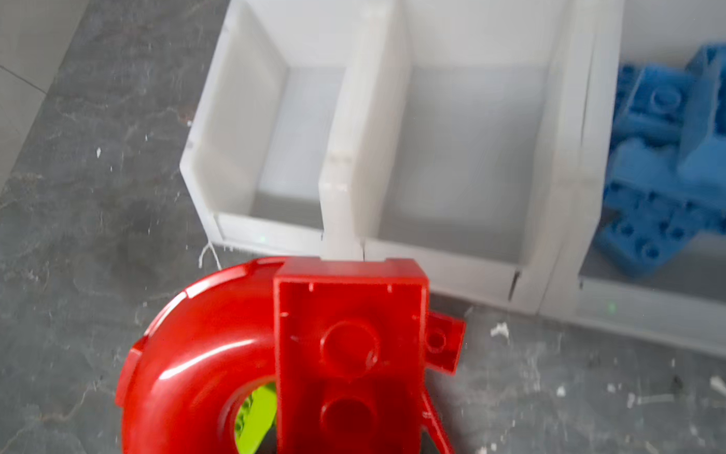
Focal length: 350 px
* **farther object (pixel (412,356) | pixel (572,304)):** Pixel (572,304)
* **pixel (529,130) depth from viewpoint:** 25.5cm
* **pixel (308,352) depth from viewpoint:** 5.9cm
* **pixel (652,74) depth from viewpoint:** 20.2cm
* **depth of pixel (137,278):** 33.0cm
* **pixel (343,136) observed depth:** 20.8cm
